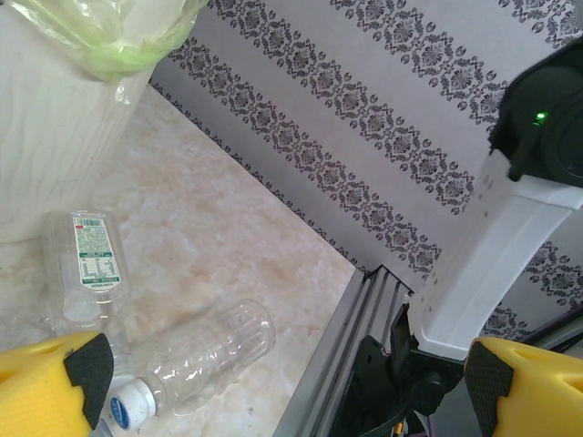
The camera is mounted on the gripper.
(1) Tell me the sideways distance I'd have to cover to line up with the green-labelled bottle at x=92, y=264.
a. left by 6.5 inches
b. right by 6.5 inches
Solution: a. left by 6.5 inches
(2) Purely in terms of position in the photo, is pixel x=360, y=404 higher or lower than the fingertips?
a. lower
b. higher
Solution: a. lower
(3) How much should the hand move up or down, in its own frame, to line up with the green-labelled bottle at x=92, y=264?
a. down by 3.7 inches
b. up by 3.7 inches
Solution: a. down by 3.7 inches
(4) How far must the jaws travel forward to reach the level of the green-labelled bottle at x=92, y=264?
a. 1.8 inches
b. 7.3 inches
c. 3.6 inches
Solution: b. 7.3 inches
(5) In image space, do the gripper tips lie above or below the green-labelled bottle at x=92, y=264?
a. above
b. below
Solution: b. below
